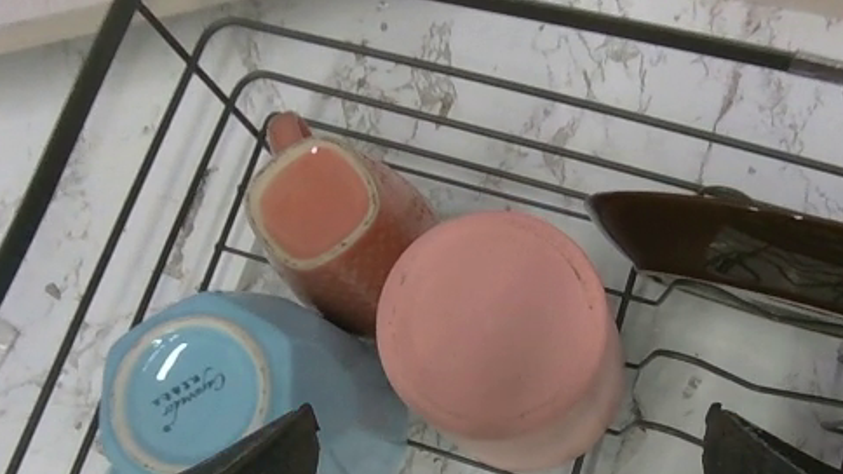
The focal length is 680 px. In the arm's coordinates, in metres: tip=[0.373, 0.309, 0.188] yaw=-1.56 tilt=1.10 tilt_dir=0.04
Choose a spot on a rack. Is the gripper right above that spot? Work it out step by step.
Rack: pixel (492, 0)
Where the gripper would land: (515, 436)
Error right in the picture: about -0.009 m
Error up in the picture: about 0.152 m
Picture right, in the arm's axes = (cos(yaw), sin(yaw)) = (cos(-1.56), sin(-1.56)) = (0.011, -1.000)
Picture up, in the arm's axes = (-sin(yaw), cos(yaw)) = (1.000, 0.011)
Move = error right * picture right + error up * picture up = -0.009 * (0.011, -1.000) + 0.152 * (1.000, 0.011) = (0.152, 0.011) m
Target = tip + move = (0.373, 0.309) + (0.152, 0.011) = (0.525, 0.320) m
Length of the move = sqrt(0.152^2 + 0.011^2) = 0.152 m
Lined up (within 0.02 m)? 0.152 >= 0.02, so no
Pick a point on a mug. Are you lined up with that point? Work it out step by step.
Mug: pixel (227, 392)
Where the gripper would land: (515, 436)
Error right in the picture: about -0.084 m
Error up in the picture: about 0.015 m
Picture right, in the arm's axes = (cos(yaw), sin(yaw)) = (cos(-1.56), sin(-1.56)) = (0.011, -1.000)
Picture up, in the arm's axes = (-sin(yaw), cos(yaw)) = (1.000, 0.011)
Move = error right * picture right + error up * picture up = -0.084 * (0.011, -1.000) + 0.015 * (1.000, 0.011) = (0.014, 0.084) m
Target = tip + move = (0.373, 0.309) + (0.014, 0.084) = (0.387, 0.393) m
Length of the move = sqrt(0.014^2 + 0.084^2) = 0.085 m
Lined up (within 0.02 m)? 0.085 >= 0.02, so no
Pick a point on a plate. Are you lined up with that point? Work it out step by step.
Plate: pixel (826, 270)
Where the gripper would land: (515, 436)
Error right in the picture: about 0.088 m
Error up in the picture: about 0.046 m
Picture right, in the arm's axes = (cos(yaw), sin(yaw)) = (cos(-1.56), sin(-1.56)) = (0.011, -1.000)
Picture up, in the arm's axes = (-sin(yaw), cos(yaw)) = (1.000, 0.011)
Move = error right * picture right + error up * picture up = 0.088 * (0.011, -1.000) + 0.046 * (1.000, 0.011) = (0.047, -0.087) m
Target = tip + move = (0.373, 0.309) + (0.047, -0.087) = (0.420, 0.222) m
Length of the move = sqrt(0.047^2 + (-0.087)^2) = 0.099 m
Lined up (within 0.02 m)? 0.099 >= 0.02, so no
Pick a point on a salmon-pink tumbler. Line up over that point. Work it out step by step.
Salmon-pink tumbler: pixel (495, 333)
Where the gripper would land: (515, 436)
Error right in the picture: about -0.005 m
Error up in the picture: about 0.025 m
Picture right, in the arm's axes = (cos(yaw), sin(yaw)) = (cos(-1.56), sin(-1.56)) = (0.011, -1.000)
Picture up, in the arm's axes = (-sin(yaw), cos(yaw)) = (1.000, 0.011)
Move = error right * picture right + error up * picture up = -0.005 * (0.011, -1.000) + 0.025 * (1.000, 0.011) = (0.025, 0.005) m
Target = tip + move = (0.373, 0.309) + (0.025, 0.005) = (0.398, 0.314) m
Length of the move = sqrt(0.025^2 + 0.005^2) = 0.025 m
Lined up before the move (within 0.02 m)? 0.025 >= 0.02, so no
